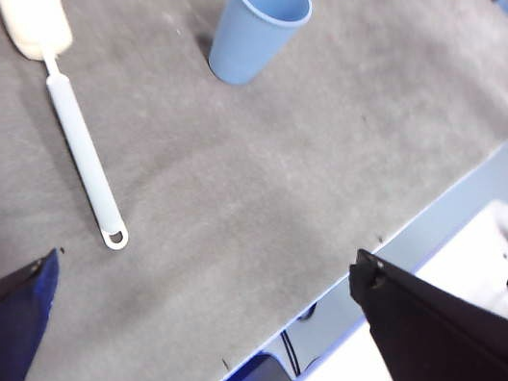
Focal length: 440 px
> In gripper-forward terms, how far away is the cup brush from the tips (millimeters)? Just the number.
248
> You're trying to reach the cup brush. Move left or right?
left
